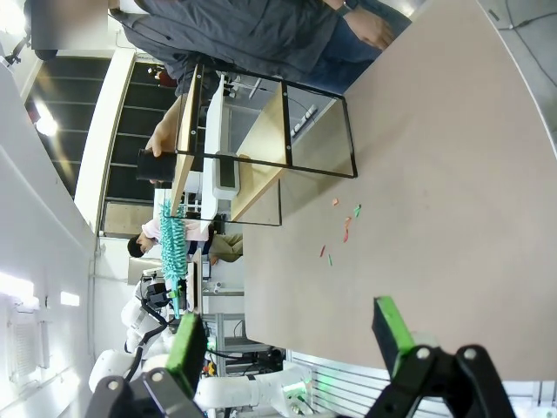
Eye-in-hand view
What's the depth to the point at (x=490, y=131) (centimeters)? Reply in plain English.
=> The point at (x=490, y=131) lies at roughly 32.6 centimeters from the camera.
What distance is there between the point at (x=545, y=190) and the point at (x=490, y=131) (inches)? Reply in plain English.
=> The point at (x=545, y=190) and the point at (x=490, y=131) sit about 4.4 inches from each other.
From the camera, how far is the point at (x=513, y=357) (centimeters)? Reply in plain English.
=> The point at (x=513, y=357) has a depth from the camera of 26.5 centimeters.
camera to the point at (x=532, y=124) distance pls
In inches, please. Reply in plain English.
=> The camera is separated from the point at (x=532, y=124) by 10.2 inches.
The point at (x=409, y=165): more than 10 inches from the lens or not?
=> Yes
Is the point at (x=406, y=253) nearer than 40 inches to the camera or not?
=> Yes
